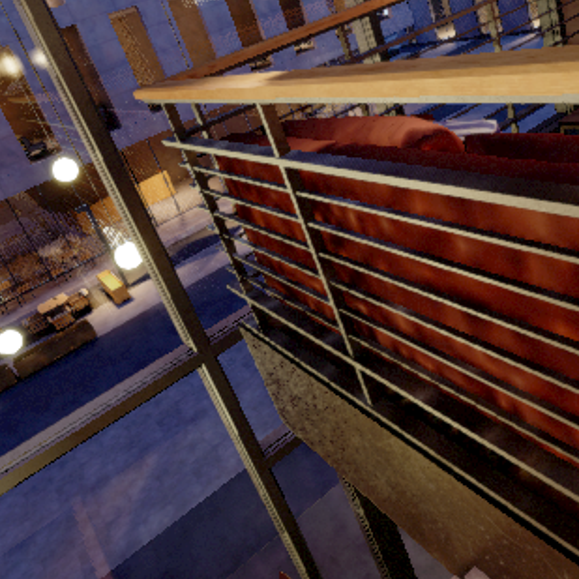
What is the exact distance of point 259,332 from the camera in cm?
271

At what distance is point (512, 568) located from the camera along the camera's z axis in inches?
66.3

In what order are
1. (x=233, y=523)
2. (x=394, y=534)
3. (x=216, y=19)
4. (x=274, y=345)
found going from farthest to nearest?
(x=216, y=19)
(x=233, y=523)
(x=394, y=534)
(x=274, y=345)

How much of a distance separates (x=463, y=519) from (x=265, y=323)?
3.96ft

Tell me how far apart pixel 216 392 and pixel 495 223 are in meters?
3.15

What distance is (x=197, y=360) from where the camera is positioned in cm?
396

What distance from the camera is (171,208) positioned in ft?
81.2

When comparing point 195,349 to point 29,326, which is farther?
point 29,326

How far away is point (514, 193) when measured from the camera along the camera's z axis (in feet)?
3.09

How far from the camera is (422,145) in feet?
4.91

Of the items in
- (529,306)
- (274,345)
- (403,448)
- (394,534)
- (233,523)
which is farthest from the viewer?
(233,523)

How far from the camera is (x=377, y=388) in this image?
2.13 metres

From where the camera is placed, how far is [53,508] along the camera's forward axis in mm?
11649

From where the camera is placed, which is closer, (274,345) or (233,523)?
(274,345)

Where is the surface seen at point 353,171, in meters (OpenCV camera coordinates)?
(0.15, -0.27, 1.32)

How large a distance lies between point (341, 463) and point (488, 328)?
1370 millimetres

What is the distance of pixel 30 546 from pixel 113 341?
621 cm

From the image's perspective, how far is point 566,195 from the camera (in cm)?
87

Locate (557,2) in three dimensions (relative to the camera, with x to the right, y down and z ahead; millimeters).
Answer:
(2344, -2503, 4746)

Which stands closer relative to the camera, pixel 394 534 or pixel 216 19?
pixel 394 534

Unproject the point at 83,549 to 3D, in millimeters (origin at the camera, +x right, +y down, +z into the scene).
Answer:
(-3156, 4000, 10491)

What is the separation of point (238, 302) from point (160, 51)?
31.2 ft

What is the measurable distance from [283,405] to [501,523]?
1453 millimetres
